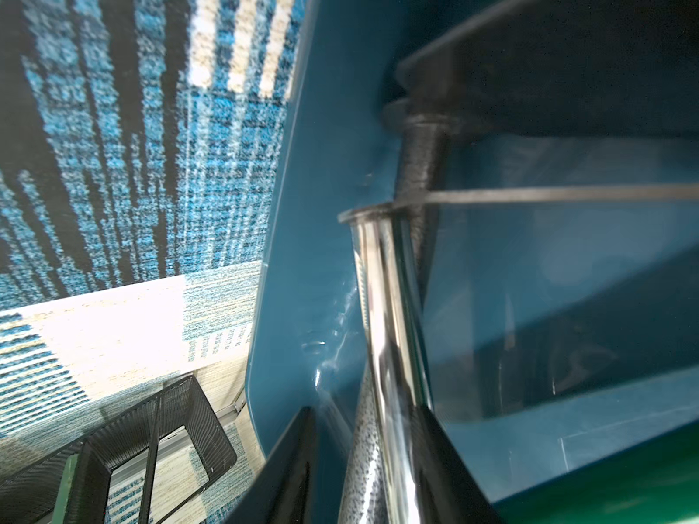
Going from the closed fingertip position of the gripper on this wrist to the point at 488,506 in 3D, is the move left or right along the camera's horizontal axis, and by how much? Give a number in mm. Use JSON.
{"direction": "right", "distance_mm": 23}

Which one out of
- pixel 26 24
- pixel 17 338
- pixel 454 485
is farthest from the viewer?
pixel 17 338

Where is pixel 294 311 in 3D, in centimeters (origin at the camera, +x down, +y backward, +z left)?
(3.2, -20.7, 3.8)

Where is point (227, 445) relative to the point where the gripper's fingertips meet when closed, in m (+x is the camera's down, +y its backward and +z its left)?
(0.167, -0.289, 0.159)

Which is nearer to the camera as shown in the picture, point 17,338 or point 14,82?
point 14,82

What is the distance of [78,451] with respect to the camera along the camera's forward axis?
0.352 meters

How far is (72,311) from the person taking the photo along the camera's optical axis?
204mm

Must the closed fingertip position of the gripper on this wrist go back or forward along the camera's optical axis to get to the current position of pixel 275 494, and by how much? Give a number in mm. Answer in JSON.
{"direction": "back", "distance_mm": 32}

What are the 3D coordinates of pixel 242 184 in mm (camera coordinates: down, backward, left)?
(-44, -181, 64)

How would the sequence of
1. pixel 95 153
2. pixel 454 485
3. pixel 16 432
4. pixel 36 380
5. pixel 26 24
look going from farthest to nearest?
pixel 16 432 → pixel 36 380 → pixel 95 153 → pixel 26 24 → pixel 454 485

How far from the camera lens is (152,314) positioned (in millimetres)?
253

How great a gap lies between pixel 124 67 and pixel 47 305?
15.7 cm

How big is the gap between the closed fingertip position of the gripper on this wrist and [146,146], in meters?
0.144

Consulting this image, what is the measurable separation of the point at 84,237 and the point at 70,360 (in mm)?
152

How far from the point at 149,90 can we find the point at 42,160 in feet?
0.165

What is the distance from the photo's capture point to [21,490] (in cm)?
34.2

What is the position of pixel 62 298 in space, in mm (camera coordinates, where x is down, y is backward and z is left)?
(20, -189, 175)

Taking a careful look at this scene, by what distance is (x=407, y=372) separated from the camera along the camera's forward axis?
0.102 m

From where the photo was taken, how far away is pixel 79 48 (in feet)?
0.328

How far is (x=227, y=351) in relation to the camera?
0.408 metres

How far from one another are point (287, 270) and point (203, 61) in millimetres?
99

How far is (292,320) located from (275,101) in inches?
5.17

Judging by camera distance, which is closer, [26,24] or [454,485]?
[454,485]

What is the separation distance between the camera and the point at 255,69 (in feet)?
0.426

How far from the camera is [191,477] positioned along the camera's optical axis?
0.683 meters

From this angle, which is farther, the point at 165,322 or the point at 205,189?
the point at 165,322

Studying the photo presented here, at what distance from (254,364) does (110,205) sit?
133 mm
